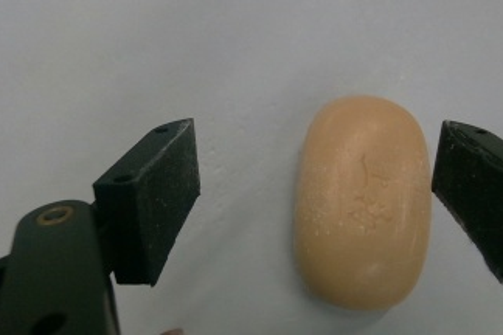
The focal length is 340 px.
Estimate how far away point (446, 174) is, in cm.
10.2
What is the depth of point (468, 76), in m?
0.183
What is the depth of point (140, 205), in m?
0.073
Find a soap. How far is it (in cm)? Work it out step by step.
Position in the image: (364, 196)
Edge pixels: (356, 309), (369, 97)
Size in the image = sqrt((369 - 356)**2 + (309 - 97)**2) = 212 px
Physical size ~ 9.0 cm
Distance from the camera = focal length * physical size / size in the image = 340 * 9.0 / 212 = 14.4 cm
